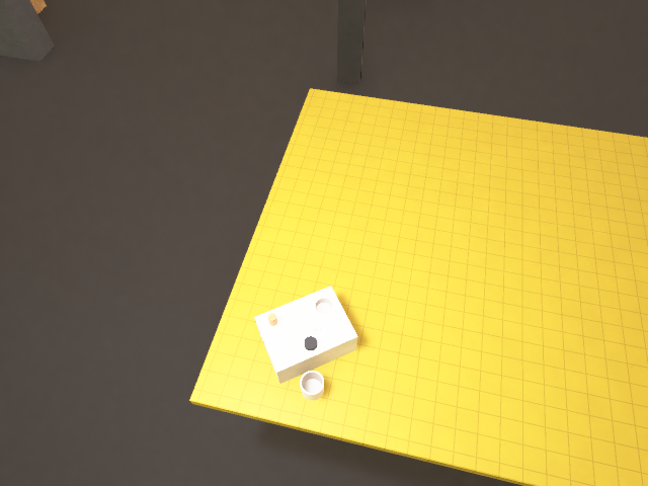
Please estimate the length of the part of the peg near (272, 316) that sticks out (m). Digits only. 0.030
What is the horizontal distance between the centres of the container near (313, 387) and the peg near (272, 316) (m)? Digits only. 0.147
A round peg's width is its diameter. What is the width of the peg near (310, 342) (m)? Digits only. 0.028
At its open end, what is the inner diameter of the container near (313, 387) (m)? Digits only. 0.044
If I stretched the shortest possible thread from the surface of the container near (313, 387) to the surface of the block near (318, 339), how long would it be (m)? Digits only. 0.014
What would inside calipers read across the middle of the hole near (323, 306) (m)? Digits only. 0.039
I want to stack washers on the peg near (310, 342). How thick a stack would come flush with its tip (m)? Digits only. 0.012
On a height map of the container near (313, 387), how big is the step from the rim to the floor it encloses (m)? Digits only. 0.044
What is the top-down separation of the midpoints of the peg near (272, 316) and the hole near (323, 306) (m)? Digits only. 0.116
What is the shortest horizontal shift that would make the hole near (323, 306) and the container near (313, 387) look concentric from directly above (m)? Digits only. 0.161
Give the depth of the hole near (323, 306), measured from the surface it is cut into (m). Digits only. 0.021
